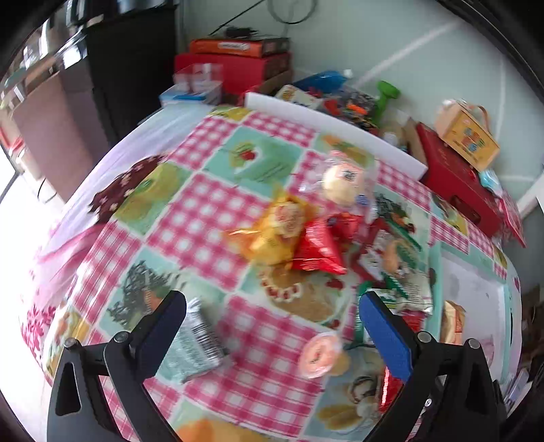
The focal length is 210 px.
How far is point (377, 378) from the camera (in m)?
0.173
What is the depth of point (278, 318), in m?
0.200
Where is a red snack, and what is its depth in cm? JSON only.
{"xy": [318, 252], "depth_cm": 19.9}
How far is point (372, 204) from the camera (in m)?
0.253
